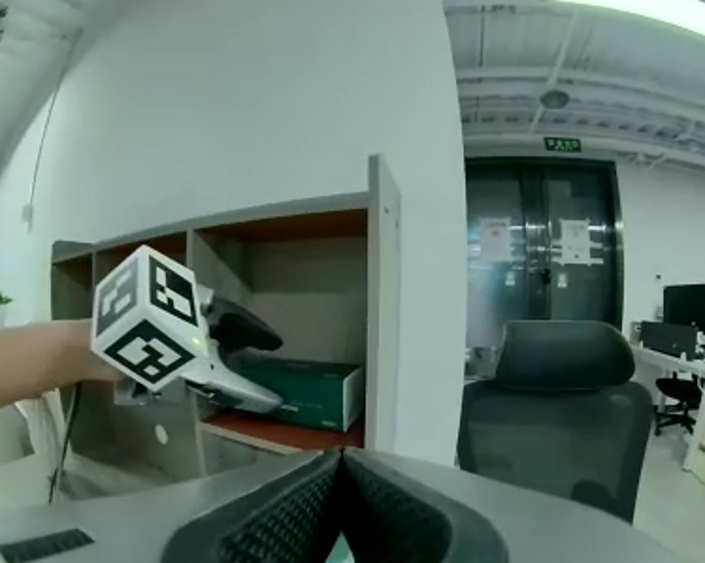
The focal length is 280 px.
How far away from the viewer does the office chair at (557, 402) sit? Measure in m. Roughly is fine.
I'd estimate 0.57 m.

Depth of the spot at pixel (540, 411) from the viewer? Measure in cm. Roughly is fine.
It's 57 cm away.

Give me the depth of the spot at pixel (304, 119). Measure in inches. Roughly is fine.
I'd say 19 in.

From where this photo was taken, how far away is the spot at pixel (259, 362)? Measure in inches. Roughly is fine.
The depth is 17 in.

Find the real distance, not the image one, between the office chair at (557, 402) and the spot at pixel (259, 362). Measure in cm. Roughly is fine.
I get 69 cm.

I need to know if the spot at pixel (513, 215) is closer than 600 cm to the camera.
Yes

